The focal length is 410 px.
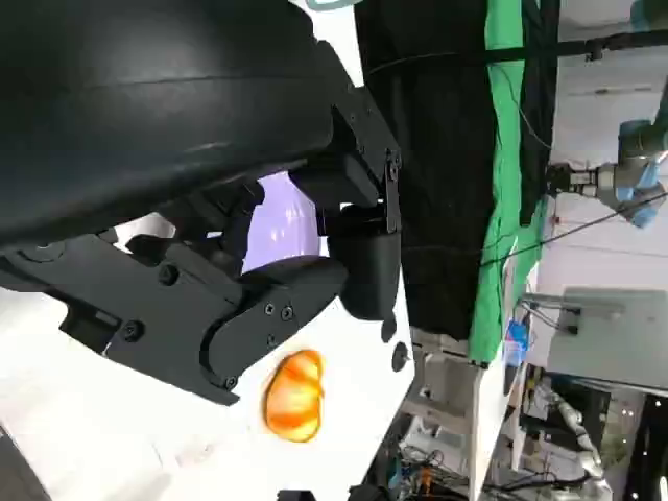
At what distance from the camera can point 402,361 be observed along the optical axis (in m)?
0.76

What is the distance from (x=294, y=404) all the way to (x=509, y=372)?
1158 mm

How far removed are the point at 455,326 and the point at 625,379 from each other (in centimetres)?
52.9

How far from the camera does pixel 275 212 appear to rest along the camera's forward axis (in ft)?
1.41

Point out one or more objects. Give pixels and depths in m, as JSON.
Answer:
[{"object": "plate", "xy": [283, 219], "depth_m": 0.441}]

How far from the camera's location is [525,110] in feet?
3.37

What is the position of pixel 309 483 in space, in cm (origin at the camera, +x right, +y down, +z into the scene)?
(-3.8, 29.7, 52.2)

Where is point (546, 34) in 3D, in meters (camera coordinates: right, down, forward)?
(0.567, -0.598, 1.114)

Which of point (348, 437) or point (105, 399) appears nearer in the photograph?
point (105, 399)

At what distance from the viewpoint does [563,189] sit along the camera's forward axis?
1.26m

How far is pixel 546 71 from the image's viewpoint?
1176mm

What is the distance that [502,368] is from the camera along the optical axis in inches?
50.59

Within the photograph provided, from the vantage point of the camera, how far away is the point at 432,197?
3.149 feet

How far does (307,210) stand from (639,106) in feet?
5.37

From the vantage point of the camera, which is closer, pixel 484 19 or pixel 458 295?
pixel 484 19

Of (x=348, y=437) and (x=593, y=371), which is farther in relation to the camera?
(x=593, y=371)

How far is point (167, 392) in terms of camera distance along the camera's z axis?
332 mm

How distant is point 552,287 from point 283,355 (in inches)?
73.09
